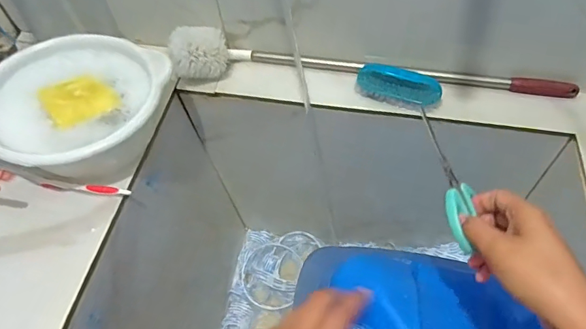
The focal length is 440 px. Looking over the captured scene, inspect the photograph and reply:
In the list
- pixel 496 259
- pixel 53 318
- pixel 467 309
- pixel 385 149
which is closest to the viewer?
pixel 496 259

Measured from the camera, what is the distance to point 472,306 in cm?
41.9

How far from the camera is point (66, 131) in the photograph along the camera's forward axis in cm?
57.6

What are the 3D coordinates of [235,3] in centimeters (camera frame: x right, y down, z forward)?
(-7.5, -22.6, 66.1)

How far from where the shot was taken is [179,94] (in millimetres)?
707

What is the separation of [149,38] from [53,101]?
21.6 cm

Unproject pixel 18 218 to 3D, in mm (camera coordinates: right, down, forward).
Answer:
(-317, 66, 583)

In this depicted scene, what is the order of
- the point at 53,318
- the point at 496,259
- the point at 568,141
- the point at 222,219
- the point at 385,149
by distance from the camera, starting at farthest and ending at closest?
the point at 222,219 → the point at 385,149 → the point at 568,141 → the point at 53,318 → the point at 496,259

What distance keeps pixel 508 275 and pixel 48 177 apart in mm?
545

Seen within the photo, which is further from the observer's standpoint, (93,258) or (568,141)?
(568,141)

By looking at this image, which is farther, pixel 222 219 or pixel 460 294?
pixel 222 219

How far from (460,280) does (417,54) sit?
354mm

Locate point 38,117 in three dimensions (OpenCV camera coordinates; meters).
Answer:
(-0.293, -0.054, 0.584)

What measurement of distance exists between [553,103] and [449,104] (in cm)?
16.8

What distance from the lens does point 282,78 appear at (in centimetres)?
71.4

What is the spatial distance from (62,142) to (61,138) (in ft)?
0.04

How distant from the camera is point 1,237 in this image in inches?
22.53

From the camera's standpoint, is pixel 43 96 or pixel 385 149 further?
pixel 385 149

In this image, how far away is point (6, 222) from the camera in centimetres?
58.2

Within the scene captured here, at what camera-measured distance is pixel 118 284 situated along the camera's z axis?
0.58 metres

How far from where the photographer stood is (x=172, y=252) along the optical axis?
0.70 m

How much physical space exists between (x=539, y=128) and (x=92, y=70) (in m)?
0.62

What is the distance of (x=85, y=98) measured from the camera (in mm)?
605
